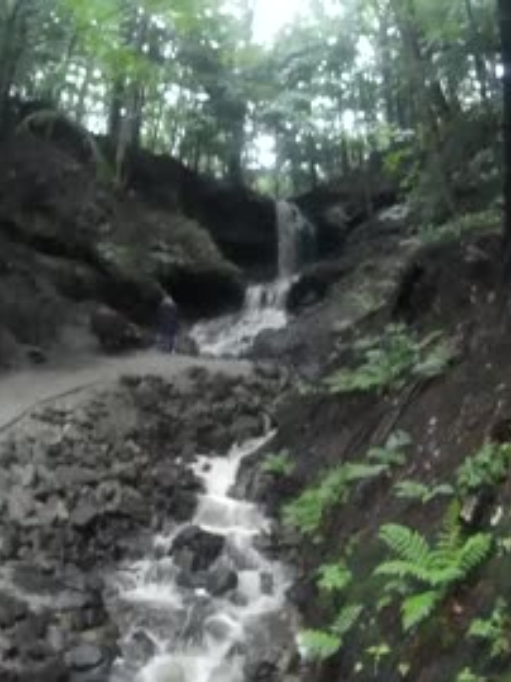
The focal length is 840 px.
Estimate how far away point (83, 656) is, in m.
8.102
